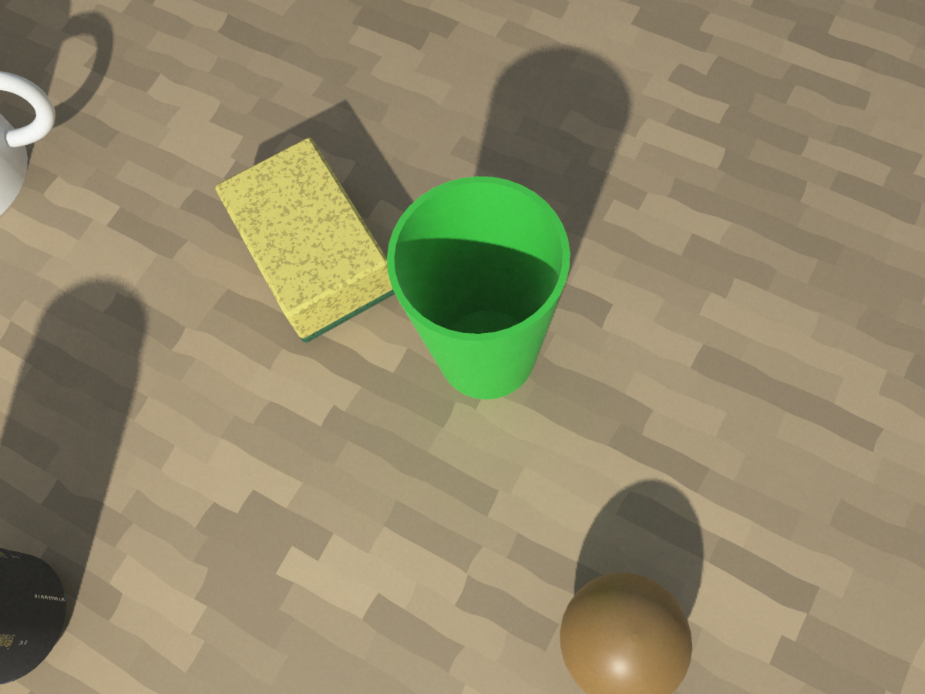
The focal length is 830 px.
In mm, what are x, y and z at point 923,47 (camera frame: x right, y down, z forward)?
(275, -179, 497)

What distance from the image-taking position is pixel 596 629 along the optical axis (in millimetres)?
344

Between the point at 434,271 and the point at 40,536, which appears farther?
the point at 40,536

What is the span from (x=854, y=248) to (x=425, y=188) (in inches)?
9.46

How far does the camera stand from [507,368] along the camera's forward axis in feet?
1.243

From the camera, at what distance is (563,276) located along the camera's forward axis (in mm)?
333

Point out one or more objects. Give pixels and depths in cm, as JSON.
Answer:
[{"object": "sponge", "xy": [307, 239], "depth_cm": 43.2}, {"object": "cup", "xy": [480, 279], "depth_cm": 42.1}]

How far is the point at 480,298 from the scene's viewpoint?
17.26 inches

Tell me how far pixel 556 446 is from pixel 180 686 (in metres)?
0.215

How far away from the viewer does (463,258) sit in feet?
1.316

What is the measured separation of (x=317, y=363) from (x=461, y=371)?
10.3 centimetres

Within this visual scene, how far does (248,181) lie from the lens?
446mm

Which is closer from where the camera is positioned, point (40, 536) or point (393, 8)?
point (40, 536)

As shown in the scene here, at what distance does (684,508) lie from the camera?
41.1cm

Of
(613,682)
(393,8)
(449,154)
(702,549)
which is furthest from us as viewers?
(393,8)

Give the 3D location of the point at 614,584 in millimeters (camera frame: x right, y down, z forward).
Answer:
(65, 101, 357)

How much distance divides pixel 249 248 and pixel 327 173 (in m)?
0.058

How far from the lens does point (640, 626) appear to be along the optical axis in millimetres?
340
